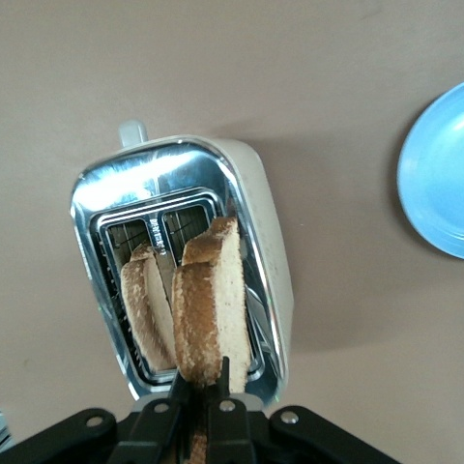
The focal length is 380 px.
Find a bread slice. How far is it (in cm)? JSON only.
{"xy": [209, 313], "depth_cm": 14.0}
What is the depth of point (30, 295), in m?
0.563
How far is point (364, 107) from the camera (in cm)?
41.8
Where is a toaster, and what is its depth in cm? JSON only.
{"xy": [159, 192], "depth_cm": 29.4}
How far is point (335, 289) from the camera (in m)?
0.473
